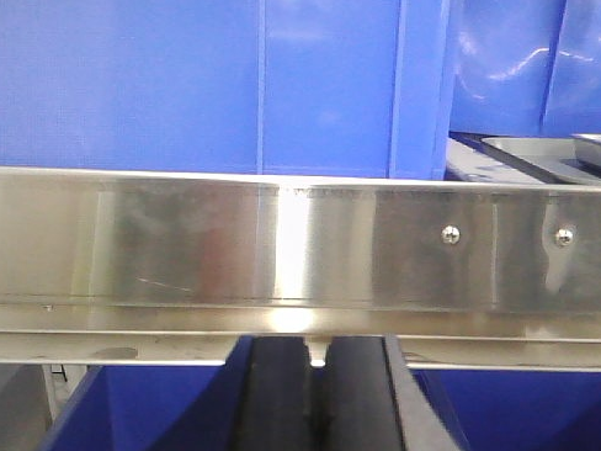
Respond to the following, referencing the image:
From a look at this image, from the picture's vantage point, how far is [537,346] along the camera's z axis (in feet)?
1.040

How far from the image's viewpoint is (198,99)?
310mm

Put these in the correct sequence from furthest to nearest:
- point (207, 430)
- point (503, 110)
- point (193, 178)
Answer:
point (503, 110) > point (193, 178) > point (207, 430)

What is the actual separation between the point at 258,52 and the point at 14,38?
11.9 centimetres

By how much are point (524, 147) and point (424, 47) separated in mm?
266

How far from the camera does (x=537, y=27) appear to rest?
22.51 inches

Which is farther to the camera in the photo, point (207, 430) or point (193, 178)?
point (193, 178)

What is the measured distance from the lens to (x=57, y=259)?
0.297m

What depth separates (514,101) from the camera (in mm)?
596

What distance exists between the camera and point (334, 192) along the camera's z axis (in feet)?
0.982

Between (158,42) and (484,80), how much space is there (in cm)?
38.4

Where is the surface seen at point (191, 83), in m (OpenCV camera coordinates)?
(-0.056, -0.073, 0.308)

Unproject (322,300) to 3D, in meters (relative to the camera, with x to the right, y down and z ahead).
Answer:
(0.011, 0.037, 0.306)

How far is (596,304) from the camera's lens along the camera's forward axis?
313 millimetres

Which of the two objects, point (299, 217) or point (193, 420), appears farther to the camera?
point (299, 217)

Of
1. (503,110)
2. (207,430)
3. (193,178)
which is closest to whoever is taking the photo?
(207,430)

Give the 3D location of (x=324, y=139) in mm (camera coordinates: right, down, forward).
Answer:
(13, -45, 318)

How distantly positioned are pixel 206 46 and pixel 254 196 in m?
0.080

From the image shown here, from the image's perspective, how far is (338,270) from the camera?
30.5 centimetres

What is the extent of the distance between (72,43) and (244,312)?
0.158m

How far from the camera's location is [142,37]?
30.0 centimetres

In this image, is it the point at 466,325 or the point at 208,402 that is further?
the point at 466,325

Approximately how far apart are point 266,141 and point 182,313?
0.319 feet
